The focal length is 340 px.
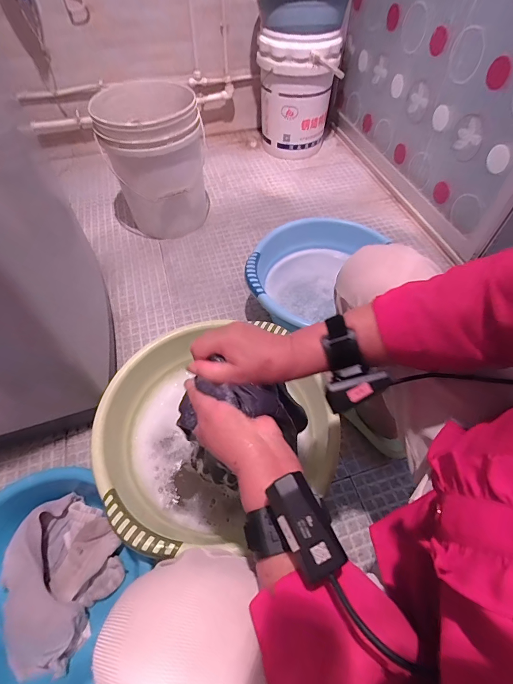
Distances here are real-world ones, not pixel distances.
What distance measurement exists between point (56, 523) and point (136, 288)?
643 mm

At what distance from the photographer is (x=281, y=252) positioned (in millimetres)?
992

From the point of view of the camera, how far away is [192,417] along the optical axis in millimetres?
366

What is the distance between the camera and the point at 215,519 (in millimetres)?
631

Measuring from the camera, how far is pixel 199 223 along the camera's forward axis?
1176 millimetres

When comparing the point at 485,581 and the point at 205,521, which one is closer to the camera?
the point at 485,581

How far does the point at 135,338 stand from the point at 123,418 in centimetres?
34.1

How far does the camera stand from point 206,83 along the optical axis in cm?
136.0

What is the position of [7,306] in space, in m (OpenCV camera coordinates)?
(-0.447, -0.063, 0.609)

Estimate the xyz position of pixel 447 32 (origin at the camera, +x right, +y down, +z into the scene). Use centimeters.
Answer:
(48.9, -79.3, 87.0)

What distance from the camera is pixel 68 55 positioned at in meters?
1.197

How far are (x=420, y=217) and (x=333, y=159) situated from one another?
486mm

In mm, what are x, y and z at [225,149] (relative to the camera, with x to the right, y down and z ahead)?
(-137, -858, 1515)

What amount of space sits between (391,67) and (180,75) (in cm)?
78.2

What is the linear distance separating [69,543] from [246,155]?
57.92 inches

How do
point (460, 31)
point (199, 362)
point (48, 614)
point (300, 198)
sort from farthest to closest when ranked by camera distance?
1. point (300, 198)
2. point (460, 31)
3. point (48, 614)
4. point (199, 362)

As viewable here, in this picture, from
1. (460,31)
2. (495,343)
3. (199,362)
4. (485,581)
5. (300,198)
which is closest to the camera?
(485,581)

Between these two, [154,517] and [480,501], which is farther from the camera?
[154,517]

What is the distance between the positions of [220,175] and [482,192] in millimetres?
923

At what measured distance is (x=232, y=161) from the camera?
1.435 meters

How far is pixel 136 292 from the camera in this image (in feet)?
3.368

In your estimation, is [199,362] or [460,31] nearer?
[199,362]

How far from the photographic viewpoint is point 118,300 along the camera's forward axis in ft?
3.314
